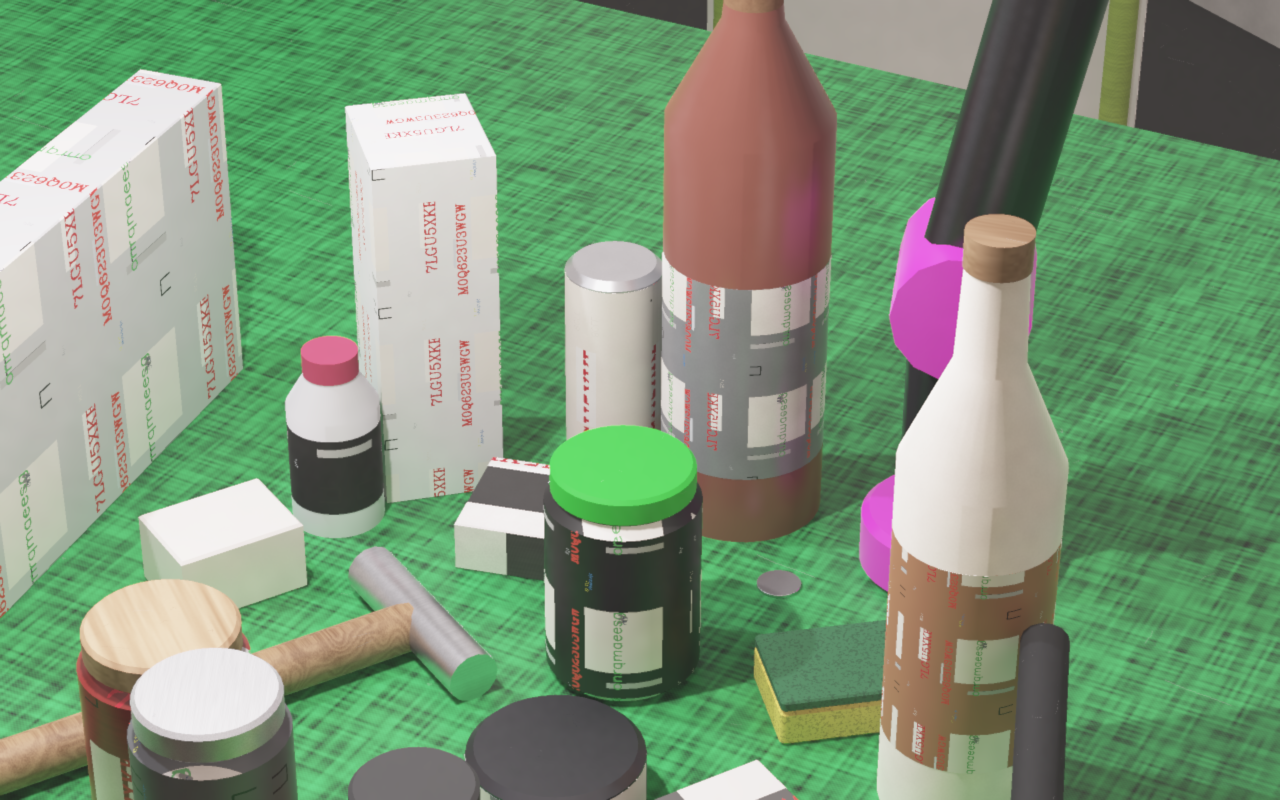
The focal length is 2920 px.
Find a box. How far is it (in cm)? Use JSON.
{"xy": [427, 289], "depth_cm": 153.5}
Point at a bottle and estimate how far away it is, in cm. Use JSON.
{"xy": [971, 540], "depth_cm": 127.1}
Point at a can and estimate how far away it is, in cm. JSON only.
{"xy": [613, 337], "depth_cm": 155.0}
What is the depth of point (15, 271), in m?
1.452
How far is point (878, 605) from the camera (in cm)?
151.9
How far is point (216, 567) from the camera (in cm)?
149.1
